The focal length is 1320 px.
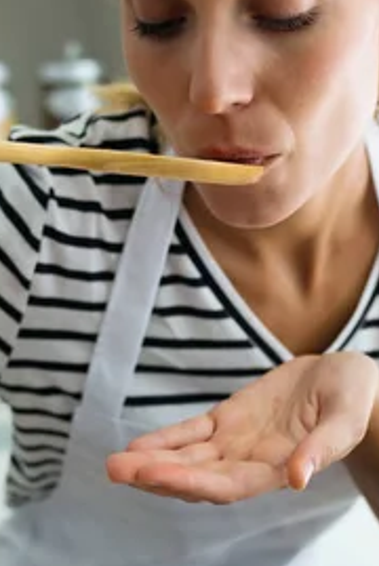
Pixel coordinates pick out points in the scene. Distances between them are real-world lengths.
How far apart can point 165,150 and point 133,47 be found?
15cm

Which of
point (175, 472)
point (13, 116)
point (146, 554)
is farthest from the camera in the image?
point (13, 116)

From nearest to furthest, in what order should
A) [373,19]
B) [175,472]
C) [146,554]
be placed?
[175,472], [373,19], [146,554]

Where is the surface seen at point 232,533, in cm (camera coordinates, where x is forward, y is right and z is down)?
(103, 3, 20)

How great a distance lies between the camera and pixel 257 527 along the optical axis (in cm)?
103

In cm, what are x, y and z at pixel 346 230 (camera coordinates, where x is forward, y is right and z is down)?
(101, 12, -4)

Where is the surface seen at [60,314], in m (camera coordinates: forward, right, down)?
(0.94, -0.09, 0.02)

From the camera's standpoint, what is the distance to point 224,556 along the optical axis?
1060 millimetres

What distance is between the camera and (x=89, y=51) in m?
2.06

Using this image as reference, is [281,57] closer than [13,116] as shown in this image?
Yes

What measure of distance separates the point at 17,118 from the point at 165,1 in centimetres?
130

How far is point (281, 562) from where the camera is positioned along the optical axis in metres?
1.09

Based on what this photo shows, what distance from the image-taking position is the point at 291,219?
99 centimetres

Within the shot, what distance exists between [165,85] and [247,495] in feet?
0.84

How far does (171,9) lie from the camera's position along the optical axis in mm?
786

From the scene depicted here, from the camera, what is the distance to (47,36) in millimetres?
2049

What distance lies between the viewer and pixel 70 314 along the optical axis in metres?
0.94

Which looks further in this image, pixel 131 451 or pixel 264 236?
pixel 264 236

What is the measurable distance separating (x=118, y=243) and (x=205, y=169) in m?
0.19

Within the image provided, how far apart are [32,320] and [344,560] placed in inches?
41.4

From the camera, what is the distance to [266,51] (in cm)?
79

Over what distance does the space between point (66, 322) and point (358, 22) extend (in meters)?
0.29
